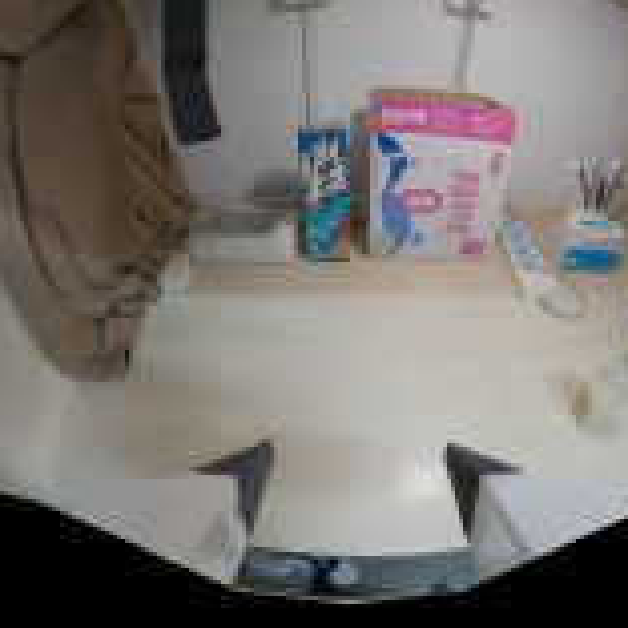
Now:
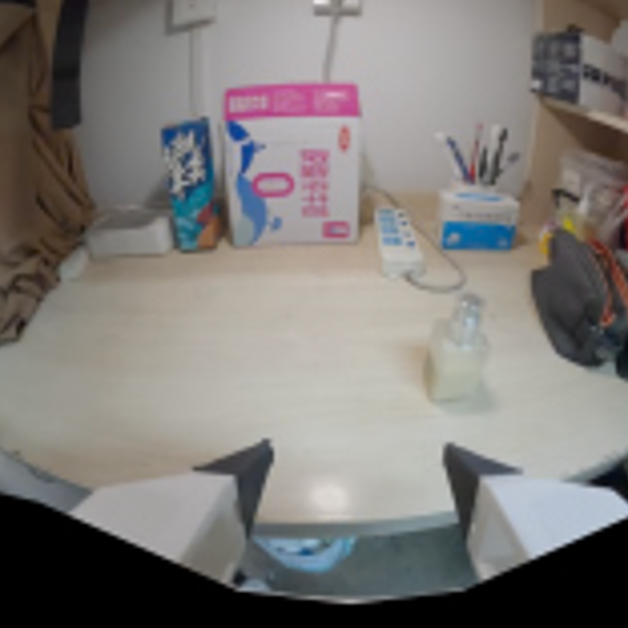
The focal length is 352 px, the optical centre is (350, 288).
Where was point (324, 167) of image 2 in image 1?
[472, 188]
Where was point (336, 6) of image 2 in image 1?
[472, 9]
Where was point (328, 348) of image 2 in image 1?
[496, 382]
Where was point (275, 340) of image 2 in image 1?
[449, 374]
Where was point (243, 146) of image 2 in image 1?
[393, 161]
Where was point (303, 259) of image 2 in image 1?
[444, 277]
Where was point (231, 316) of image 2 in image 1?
[397, 346]
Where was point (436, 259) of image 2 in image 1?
[560, 283]
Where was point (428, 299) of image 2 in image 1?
[562, 328]
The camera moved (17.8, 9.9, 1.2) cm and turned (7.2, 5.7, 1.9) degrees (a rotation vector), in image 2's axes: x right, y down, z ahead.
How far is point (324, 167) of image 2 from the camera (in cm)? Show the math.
In image 1: (472, 188)
Lens distortion: too large to triangulate
Depth ≈ 54.0 cm
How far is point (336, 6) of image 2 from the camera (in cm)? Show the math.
In image 1: (472, 9)
Lens distortion: too large to triangulate
Depth ≈ 50.7 cm
